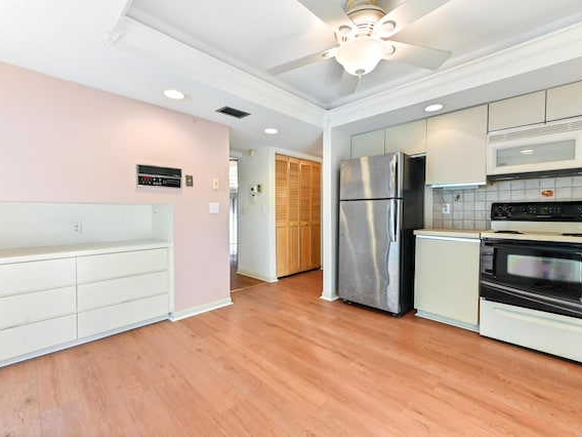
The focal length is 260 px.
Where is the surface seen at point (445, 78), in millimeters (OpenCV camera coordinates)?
(1336, -1214, 2277)

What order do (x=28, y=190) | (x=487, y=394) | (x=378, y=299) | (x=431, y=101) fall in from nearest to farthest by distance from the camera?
(x=487, y=394), (x=28, y=190), (x=431, y=101), (x=378, y=299)

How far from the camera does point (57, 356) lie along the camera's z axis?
208 centimetres

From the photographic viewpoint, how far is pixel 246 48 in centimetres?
206

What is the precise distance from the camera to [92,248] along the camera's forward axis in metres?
2.36

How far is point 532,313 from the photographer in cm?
212

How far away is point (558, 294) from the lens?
79.3 inches

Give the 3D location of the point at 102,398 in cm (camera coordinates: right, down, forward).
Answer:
(-116, 111, 162)

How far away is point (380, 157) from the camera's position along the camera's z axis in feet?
9.40

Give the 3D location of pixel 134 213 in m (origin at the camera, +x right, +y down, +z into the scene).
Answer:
(-1.83, -0.06, 3.07)

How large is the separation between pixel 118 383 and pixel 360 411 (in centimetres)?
158

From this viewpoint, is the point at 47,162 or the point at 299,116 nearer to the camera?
the point at 47,162

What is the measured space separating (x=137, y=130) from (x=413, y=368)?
3112 millimetres

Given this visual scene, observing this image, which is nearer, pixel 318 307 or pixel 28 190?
pixel 28 190

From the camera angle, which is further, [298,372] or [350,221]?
[350,221]

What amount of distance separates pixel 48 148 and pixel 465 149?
3.69 meters

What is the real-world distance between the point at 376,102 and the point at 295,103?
860 millimetres

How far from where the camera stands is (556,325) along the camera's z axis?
2.01 meters

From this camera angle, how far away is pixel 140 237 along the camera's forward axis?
311cm

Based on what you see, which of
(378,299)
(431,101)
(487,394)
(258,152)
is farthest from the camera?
(258,152)

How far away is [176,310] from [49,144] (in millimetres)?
1858

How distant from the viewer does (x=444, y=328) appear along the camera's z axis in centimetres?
255

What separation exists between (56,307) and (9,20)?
197 centimetres
